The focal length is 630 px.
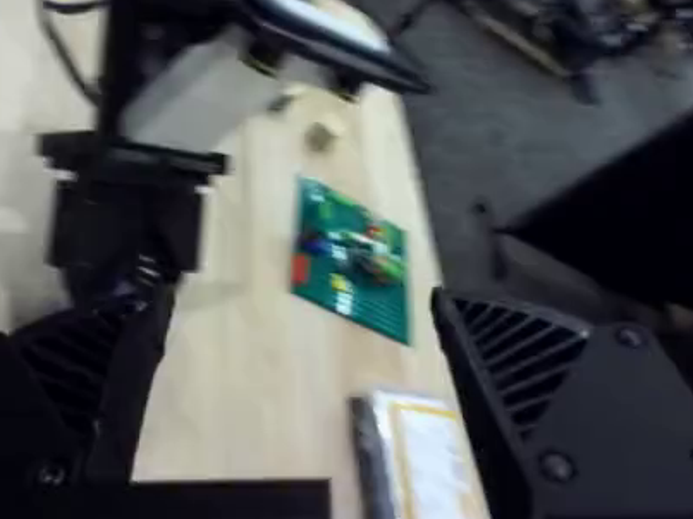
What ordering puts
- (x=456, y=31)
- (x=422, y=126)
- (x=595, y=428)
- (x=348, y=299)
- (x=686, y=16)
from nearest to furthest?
1. (x=595, y=428)
2. (x=348, y=299)
3. (x=422, y=126)
4. (x=456, y=31)
5. (x=686, y=16)

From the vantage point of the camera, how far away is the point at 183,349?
0.494 metres

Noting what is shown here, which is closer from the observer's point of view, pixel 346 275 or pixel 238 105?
pixel 238 105

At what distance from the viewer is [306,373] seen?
0.568 metres

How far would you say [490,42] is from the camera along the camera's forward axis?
394.1 cm

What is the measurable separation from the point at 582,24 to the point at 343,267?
413.4 cm

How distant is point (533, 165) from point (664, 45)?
1.933 metres

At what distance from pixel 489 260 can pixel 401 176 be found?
1.804 meters

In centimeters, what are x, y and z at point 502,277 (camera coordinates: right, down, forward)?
(62.2, 7.1, 257.9)

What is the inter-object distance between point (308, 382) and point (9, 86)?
36.2 cm

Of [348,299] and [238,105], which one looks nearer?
[238,105]

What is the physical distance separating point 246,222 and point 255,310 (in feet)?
0.318

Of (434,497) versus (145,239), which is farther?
(434,497)

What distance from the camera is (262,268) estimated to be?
595 mm

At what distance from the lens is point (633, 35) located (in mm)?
4205

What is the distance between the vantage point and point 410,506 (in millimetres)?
521

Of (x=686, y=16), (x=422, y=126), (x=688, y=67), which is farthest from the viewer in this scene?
(x=688, y=67)

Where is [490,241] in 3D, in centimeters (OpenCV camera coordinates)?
(59.4, -7.6, 266.3)

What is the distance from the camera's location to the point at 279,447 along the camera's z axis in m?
0.510

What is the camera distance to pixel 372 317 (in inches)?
26.05

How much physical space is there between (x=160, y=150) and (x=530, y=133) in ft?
11.392

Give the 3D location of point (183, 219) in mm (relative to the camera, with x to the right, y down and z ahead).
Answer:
(-102, -25, 387)

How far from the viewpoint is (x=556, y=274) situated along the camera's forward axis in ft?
9.543
